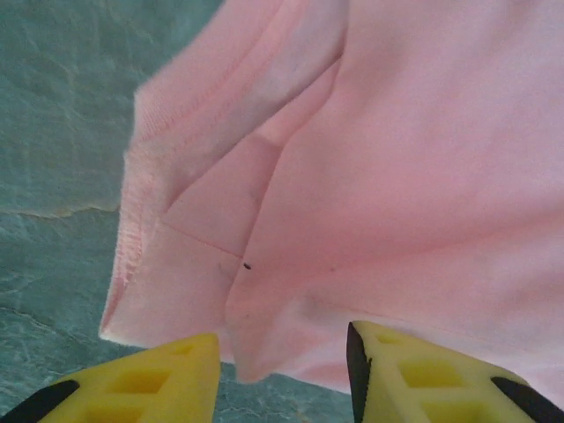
For pointing straight at the pink t-shirt at pixel (x=397, y=175), is the needed shift up or down in the camera frame? Return JSON.
Answer:
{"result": "up"}
Would the hand remain short of the pink t-shirt at pixel (x=397, y=175) following a 2 centimetres forward move along its axis? Return JSON.
Answer:
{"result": true}
Quick one: is the pink t-shirt at pixel (x=397, y=175) leftward of the tool tip? Return JSON.
Answer:
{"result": false}
